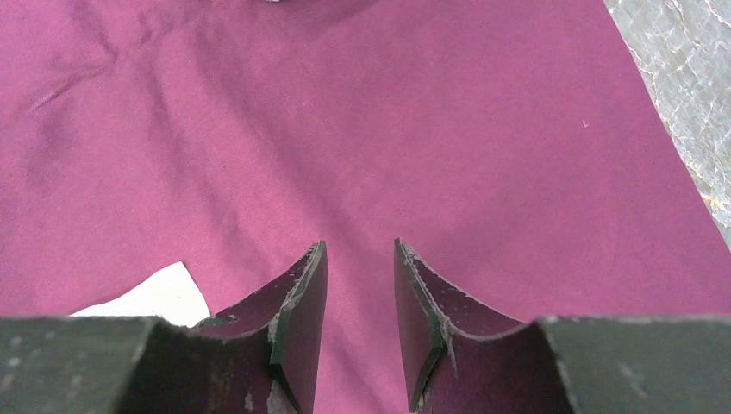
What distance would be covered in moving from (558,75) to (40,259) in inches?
14.54

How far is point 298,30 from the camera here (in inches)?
9.62

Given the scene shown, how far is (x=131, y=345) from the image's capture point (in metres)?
0.032

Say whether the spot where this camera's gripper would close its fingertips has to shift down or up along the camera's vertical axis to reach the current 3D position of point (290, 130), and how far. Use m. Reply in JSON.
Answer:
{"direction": "up", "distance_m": 0.068}

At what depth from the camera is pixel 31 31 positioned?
21.6 centimetres

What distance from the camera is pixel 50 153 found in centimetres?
21.9

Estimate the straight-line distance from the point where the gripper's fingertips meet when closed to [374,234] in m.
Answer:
0.108

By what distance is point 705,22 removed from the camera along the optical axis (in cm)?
30.7

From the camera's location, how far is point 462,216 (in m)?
0.269

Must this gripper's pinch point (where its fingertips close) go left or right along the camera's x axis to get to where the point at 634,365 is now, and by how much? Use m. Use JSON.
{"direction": "right", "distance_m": 0.025}

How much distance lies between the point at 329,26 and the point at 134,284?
0.208m

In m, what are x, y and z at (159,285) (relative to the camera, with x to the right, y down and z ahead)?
(-0.127, 0.048, 0.232)

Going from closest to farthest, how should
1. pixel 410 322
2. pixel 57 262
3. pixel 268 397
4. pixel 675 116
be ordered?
pixel 268 397 → pixel 410 322 → pixel 57 262 → pixel 675 116

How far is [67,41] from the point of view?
0.721 ft

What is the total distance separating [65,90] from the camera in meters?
0.220

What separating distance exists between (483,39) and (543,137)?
0.280 feet

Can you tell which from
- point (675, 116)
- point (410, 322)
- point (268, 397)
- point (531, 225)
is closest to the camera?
point (268, 397)

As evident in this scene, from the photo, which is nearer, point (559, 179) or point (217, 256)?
point (217, 256)

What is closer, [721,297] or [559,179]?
[559,179]

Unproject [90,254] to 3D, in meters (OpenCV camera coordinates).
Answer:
(-0.166, 0.028, 0.225)

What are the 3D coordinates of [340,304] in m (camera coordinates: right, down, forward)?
(-0.016, 0.065, 0.254)

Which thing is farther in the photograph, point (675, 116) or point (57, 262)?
point (675, 116)

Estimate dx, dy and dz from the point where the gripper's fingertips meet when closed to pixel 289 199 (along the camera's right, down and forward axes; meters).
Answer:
(-0.047, -0.022, 0.096)

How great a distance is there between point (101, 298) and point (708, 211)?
46.0 cm

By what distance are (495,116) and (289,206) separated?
16.1 cm

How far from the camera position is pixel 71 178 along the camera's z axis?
0.222 m

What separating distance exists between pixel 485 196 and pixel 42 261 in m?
0.288
